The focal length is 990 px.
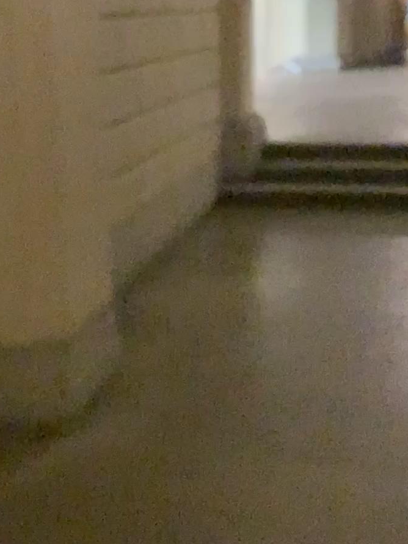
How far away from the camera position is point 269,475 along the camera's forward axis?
325 cm

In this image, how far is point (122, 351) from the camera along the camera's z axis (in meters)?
4.28

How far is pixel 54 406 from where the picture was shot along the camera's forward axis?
3567 mm

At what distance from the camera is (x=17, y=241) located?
3.43m

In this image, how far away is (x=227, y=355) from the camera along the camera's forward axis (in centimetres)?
433

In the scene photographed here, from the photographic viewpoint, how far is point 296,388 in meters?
3.99

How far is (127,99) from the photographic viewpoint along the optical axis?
4.15 m

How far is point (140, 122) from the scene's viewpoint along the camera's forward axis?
14.7 ft

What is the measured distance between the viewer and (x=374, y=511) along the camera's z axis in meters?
3.03
